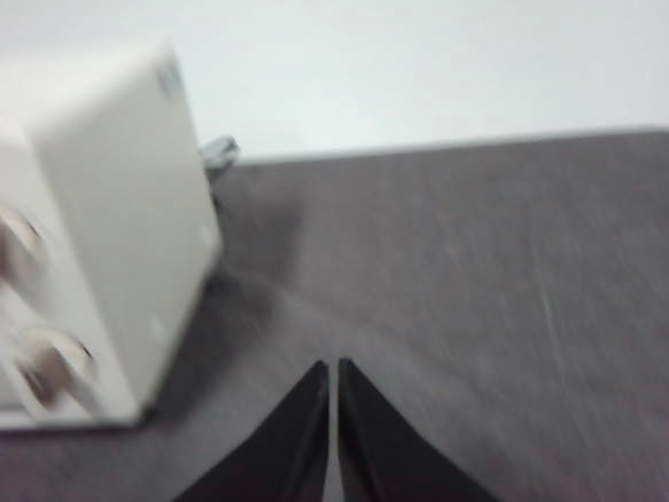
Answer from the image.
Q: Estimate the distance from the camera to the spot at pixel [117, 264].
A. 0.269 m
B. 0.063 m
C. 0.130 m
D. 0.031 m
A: A
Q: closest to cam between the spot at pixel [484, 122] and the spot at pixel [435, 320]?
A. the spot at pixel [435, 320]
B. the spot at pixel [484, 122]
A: A
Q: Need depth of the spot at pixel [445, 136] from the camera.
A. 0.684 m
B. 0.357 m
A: A
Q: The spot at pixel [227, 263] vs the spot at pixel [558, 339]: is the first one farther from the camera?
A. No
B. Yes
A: B
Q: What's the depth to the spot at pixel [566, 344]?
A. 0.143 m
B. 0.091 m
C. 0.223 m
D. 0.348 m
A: D
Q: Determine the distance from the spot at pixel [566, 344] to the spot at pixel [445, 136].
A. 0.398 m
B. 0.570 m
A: A
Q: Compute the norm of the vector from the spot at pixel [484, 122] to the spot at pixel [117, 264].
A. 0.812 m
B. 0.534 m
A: B
